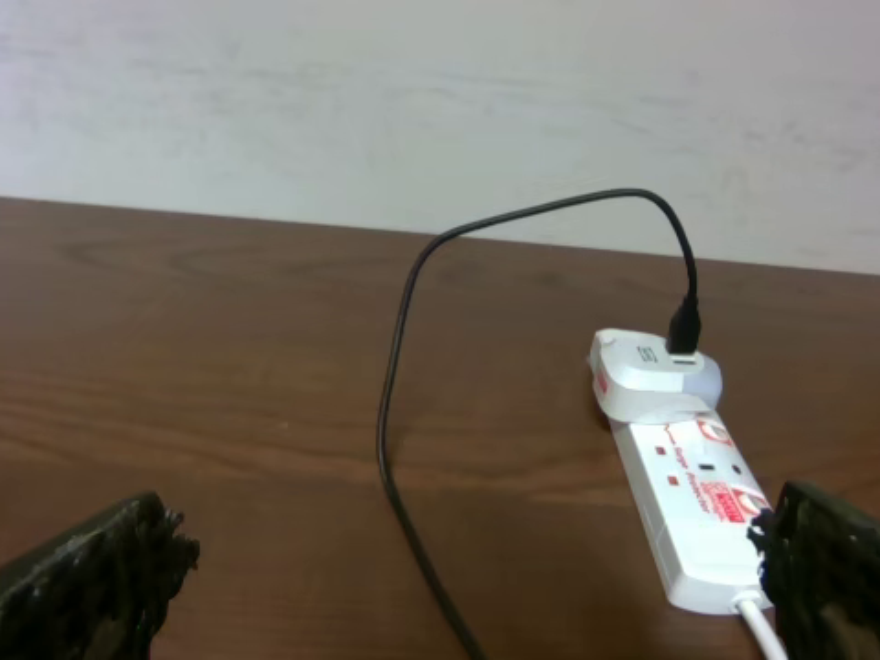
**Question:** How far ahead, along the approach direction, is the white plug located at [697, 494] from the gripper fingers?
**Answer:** Roughly 6.6 in.

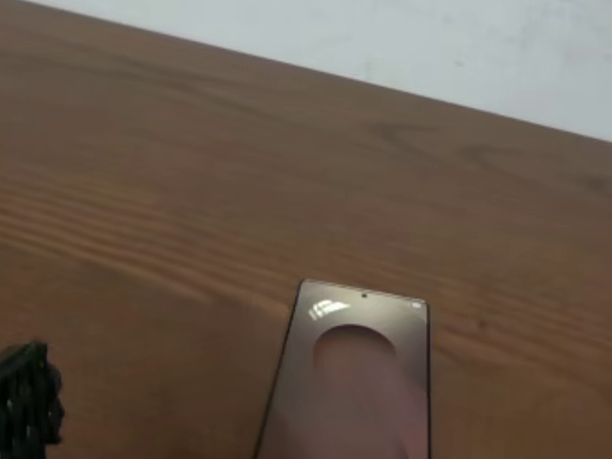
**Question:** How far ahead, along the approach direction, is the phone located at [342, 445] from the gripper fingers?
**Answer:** Roughly 4.3 in.

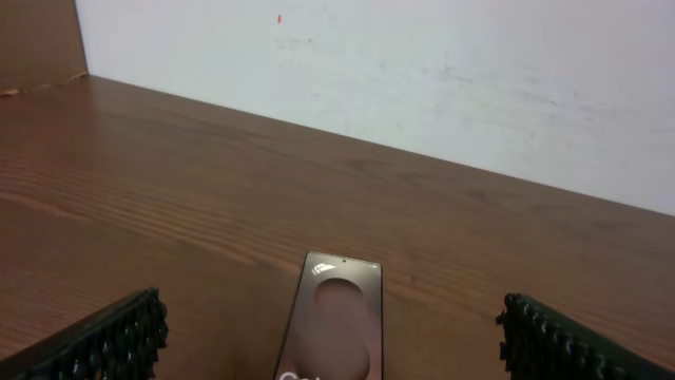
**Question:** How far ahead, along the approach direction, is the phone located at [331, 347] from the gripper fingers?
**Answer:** Roughly 4.4 in.

